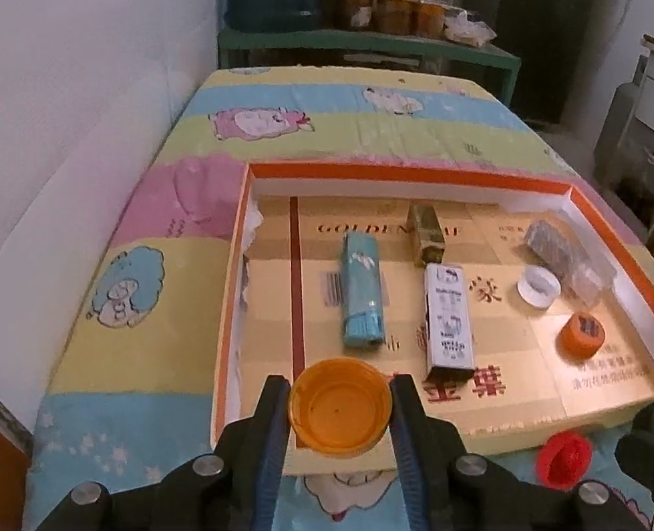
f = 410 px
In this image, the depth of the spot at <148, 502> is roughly 71 mm.
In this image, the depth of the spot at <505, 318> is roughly 242 mm.
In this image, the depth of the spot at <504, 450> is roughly 169 mm.
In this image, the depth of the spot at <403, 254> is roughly 278 mm.
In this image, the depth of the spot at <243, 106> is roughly 495 mm.
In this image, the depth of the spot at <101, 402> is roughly 184 mm.
